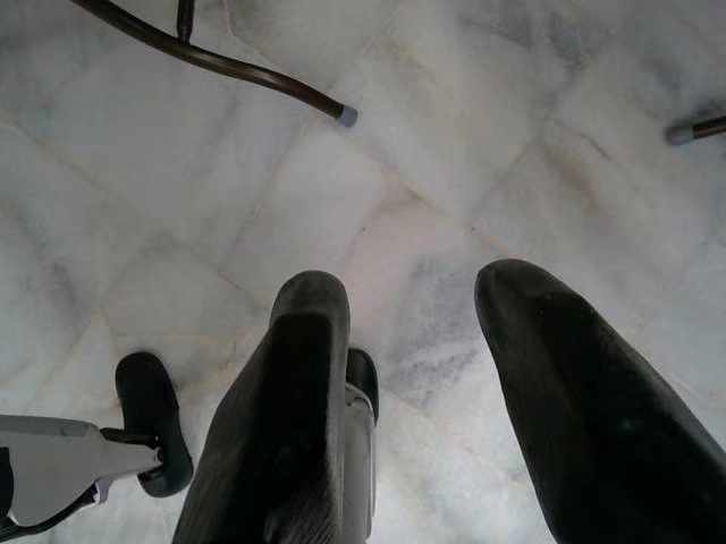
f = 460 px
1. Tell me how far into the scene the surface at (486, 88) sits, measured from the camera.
64.5 cm
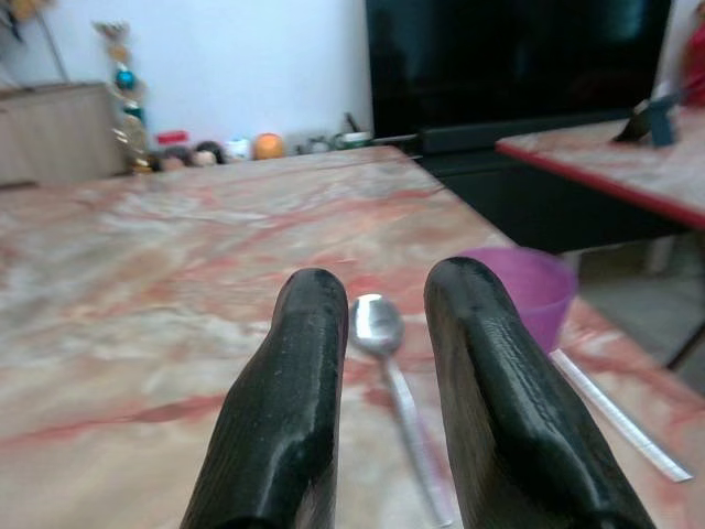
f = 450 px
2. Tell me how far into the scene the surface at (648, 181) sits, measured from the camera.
61.3 cm
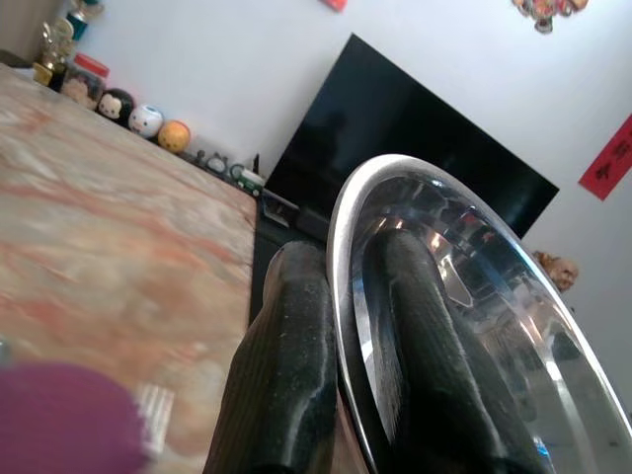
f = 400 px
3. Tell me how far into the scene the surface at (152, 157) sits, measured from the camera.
76.6 cm
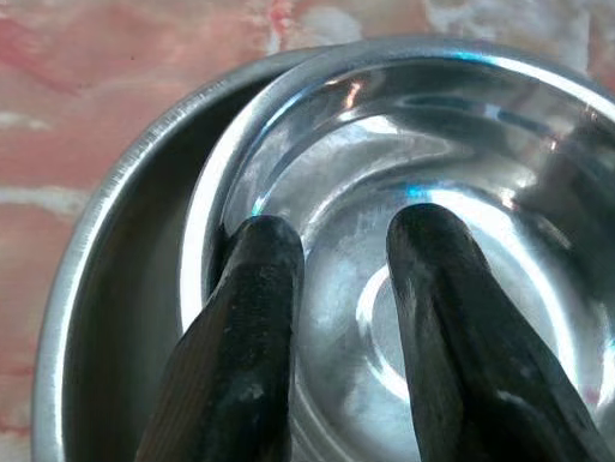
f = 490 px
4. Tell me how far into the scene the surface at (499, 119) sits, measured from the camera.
15.2 cm
